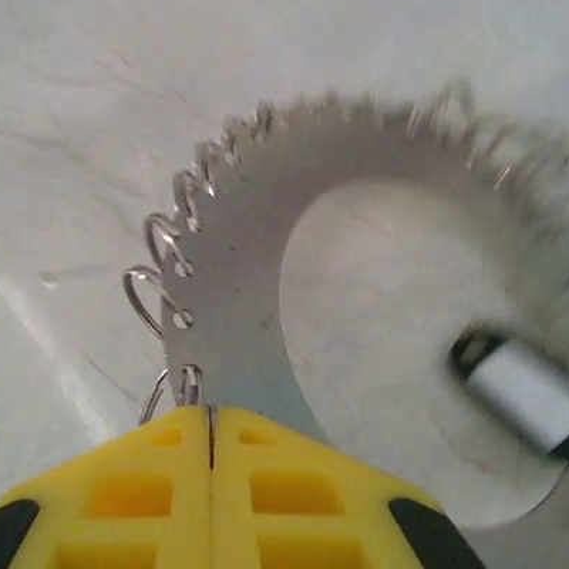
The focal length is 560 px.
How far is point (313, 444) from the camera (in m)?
0.076
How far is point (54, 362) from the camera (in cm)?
21.1
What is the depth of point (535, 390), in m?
0.150
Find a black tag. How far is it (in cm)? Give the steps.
Position in the image: (529, 396)
Opposite edges: (507, 427), (556, 359)
Size in the image = sqrt((556 - 507)**2 + (427 - 359)**2) = 84 px
True size ~ 2.4 cm
Distance from the camera = focal length * true size / size in the image = 560 * 2.4 / 84 = 16.0 cm
